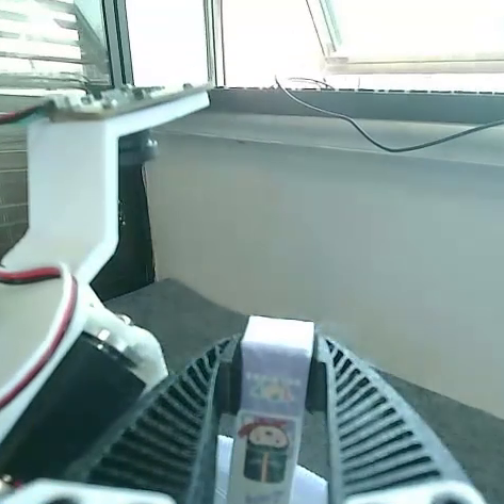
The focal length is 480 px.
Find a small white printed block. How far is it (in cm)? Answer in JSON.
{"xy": [269, 417], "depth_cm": 11.5}
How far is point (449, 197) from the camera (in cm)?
41.9
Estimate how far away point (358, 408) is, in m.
0.096
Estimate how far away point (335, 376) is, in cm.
10.7
